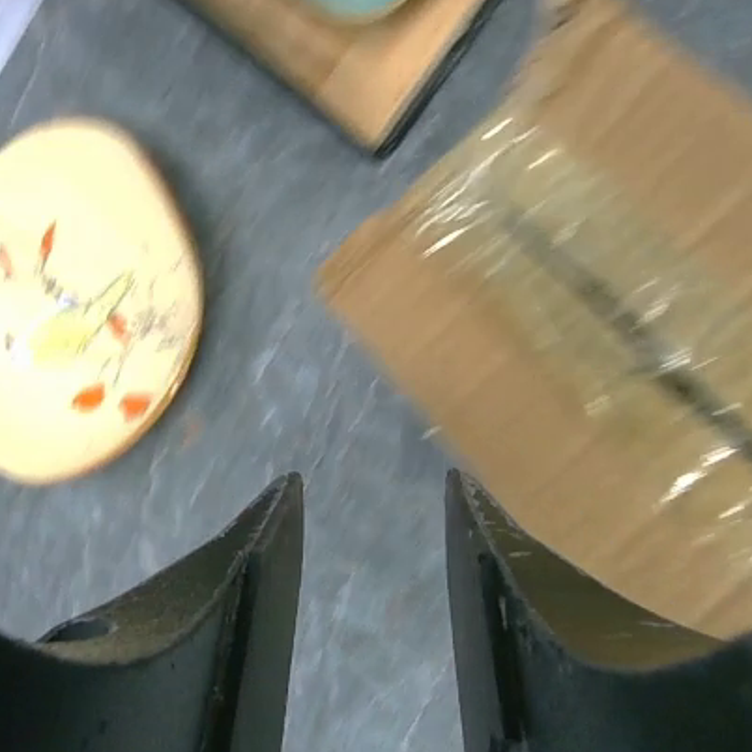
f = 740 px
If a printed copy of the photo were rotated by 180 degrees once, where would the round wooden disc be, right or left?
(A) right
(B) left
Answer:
(A)
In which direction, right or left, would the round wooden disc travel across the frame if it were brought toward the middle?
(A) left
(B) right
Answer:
(B)
